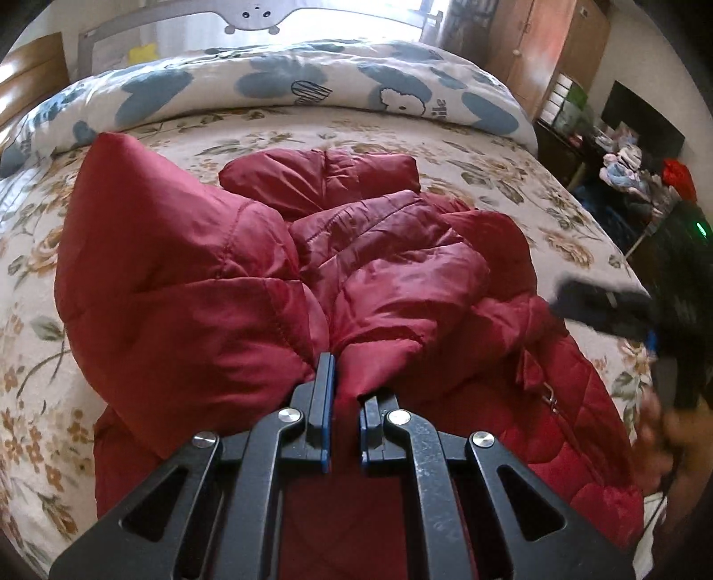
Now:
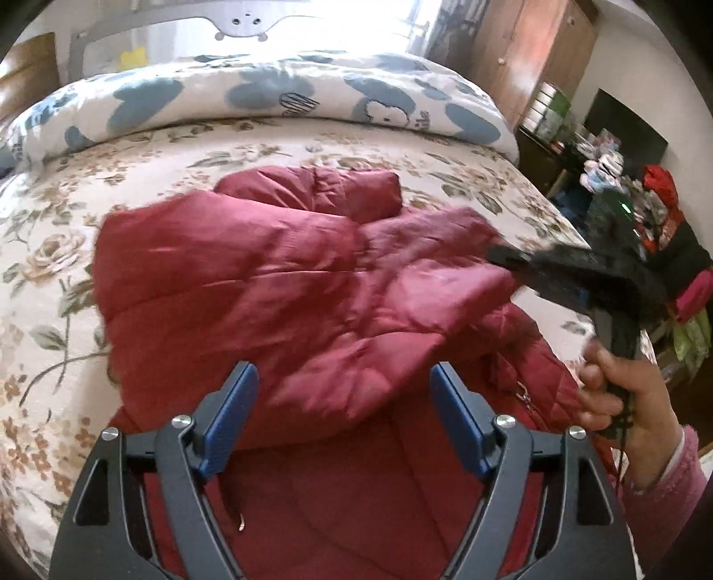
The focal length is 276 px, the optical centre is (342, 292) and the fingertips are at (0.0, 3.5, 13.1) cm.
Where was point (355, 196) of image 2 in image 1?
[369, 179]
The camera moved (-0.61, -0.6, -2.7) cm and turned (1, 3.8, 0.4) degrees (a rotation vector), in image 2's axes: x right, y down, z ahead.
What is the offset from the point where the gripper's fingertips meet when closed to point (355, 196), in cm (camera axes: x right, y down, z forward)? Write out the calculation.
Same point in image 1: (369, 179)
Lens distortion: too large to triangulate
Estimated depth ≈ 34.5 cm
Right of the camera ≈ 1.7 cm
Down from the camera ≈ -12.5 cm
From the fingertips = (right, down, depth) - fingertips = (1.7, -12.5, 34.5) - (0.0, 3.5, 13.1) = (1.7, -16.0, 21.4) cm
If I closed now, would that point be between the fingertips? no
